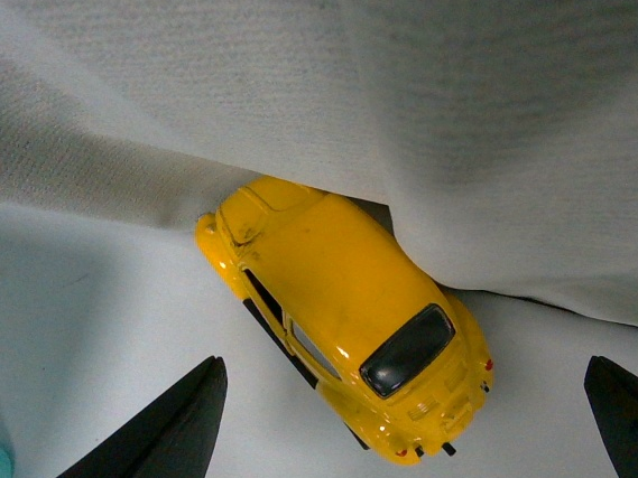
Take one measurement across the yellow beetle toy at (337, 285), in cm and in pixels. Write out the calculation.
Real span ≈ 9.1 cm
Opposite edges: (251, 182), (461, 433)
Span in pixels = sqrt((461 - 251)^2 + (433 - 182)^2) = 327 px
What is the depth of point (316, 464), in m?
0.14
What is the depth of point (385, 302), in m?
0.11
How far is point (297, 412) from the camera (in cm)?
14.0
